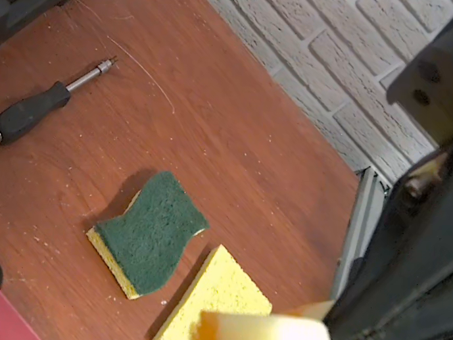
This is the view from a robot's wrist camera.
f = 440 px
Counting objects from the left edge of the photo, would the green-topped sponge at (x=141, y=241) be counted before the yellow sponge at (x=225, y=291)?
Yes
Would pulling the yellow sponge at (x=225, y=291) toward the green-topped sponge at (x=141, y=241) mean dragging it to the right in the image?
No
